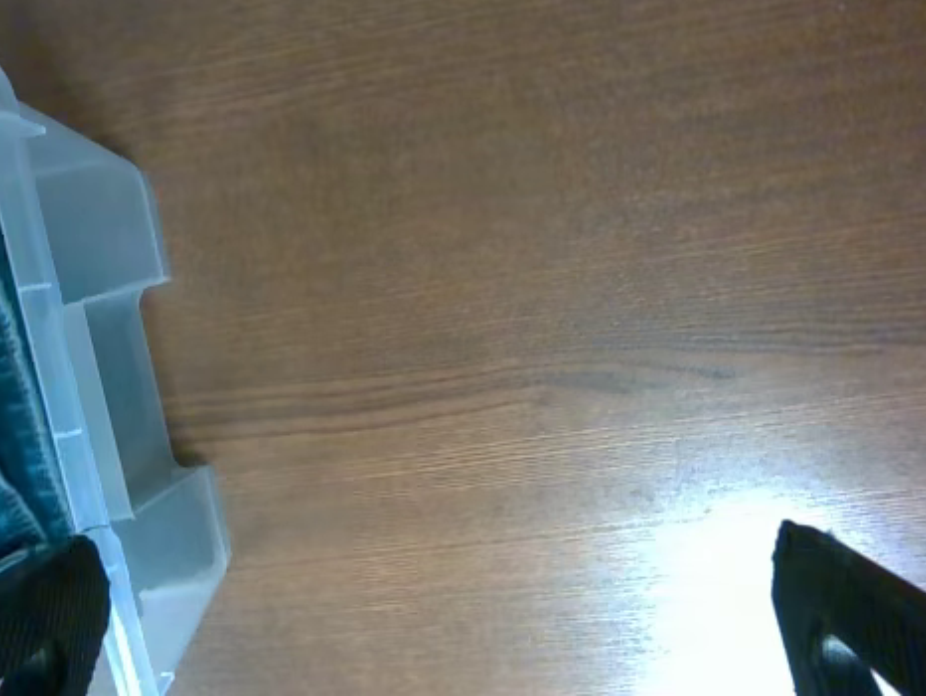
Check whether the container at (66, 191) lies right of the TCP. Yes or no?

No.

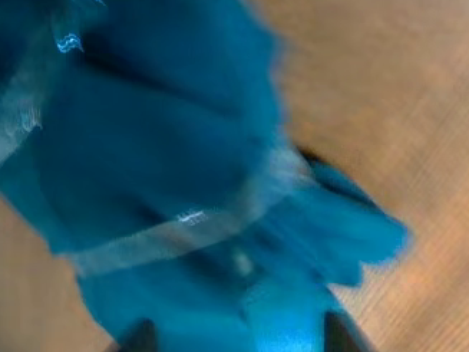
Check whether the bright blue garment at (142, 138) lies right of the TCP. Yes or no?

No.

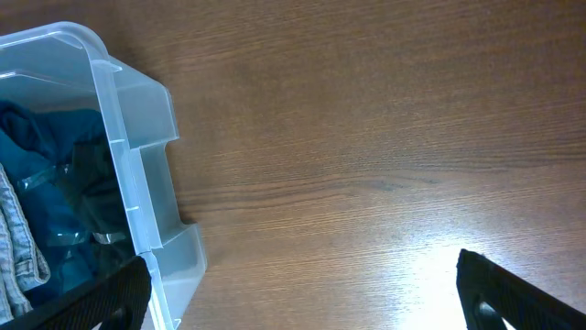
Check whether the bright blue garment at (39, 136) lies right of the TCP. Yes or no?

No.

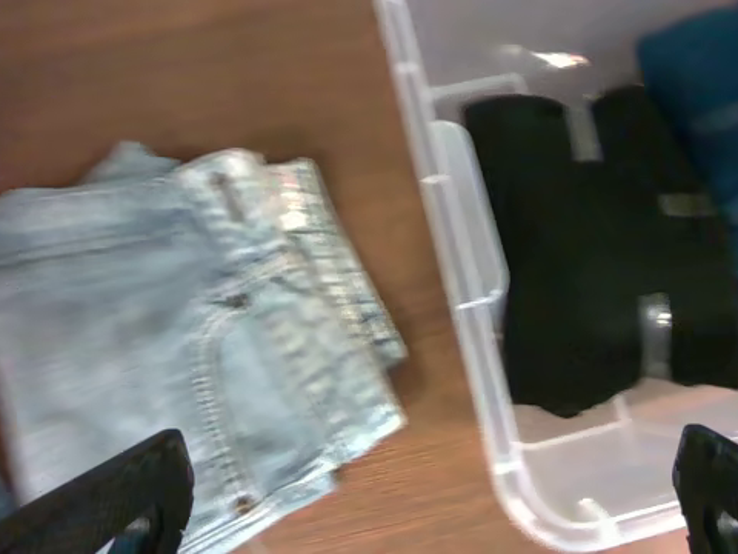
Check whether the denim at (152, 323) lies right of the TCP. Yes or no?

No.

